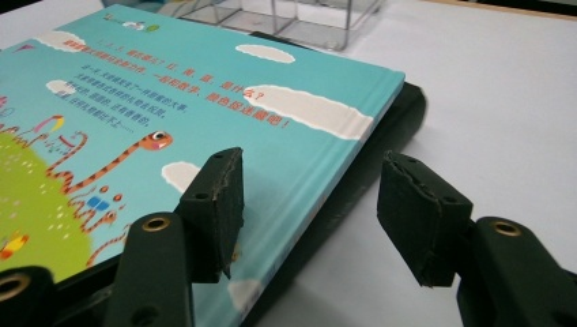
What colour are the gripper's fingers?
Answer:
The gripper's fingers are black.
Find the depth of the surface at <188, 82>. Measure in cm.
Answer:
19.2 cm, roughly.
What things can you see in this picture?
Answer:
I can see an illustrated children's book, a black object beneath it, a clear rack or tray, a white tabletop and two black gripper fingers.
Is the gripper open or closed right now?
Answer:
The gripper is open, with a wide gap between its two fingers.
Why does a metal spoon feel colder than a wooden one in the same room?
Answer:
Metal conducts heat away from your hand faster than wood does, so it feels colder even at the same temperature.
